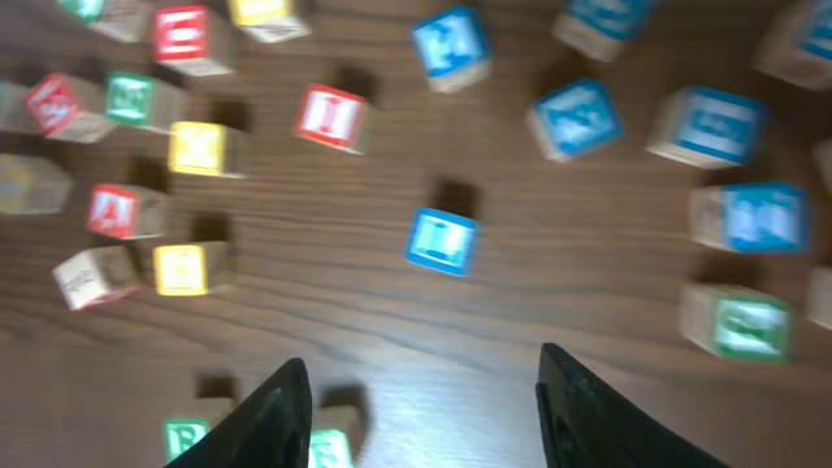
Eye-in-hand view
range to the cube at (749,216) from gripper tips - 19.8 centimetres
the pale block at (96,277) horizontal side vs hand - left
